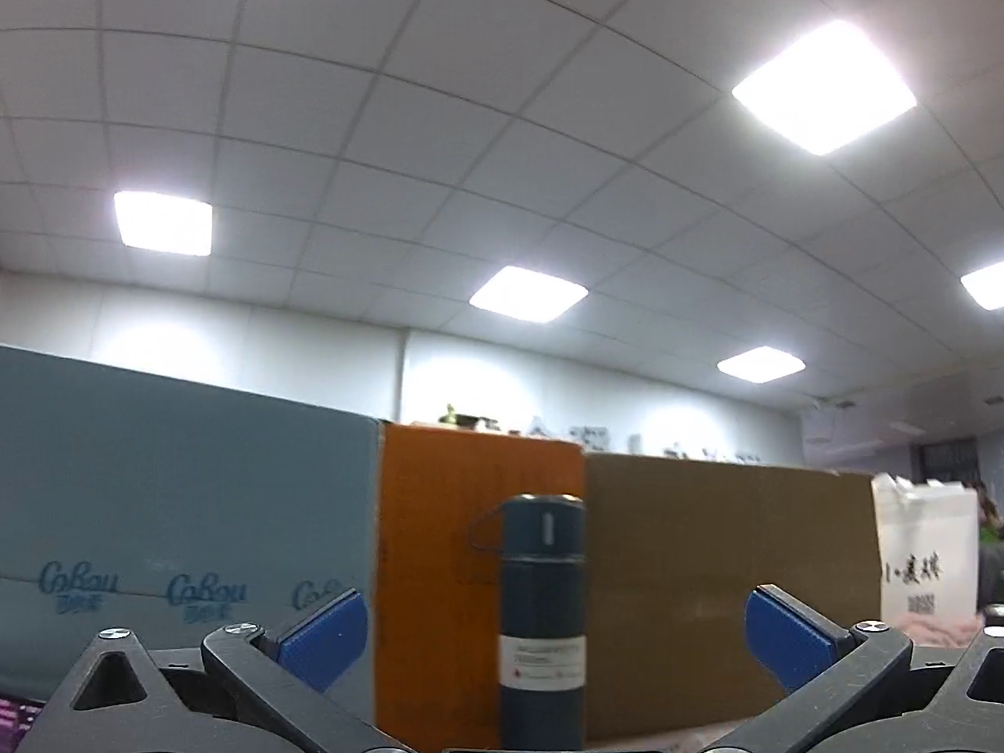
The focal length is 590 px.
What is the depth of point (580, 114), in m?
2.103
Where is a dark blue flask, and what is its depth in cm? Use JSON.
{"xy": [542, 620], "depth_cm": 41.2}
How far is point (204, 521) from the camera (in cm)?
31.5
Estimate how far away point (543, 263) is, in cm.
334.0
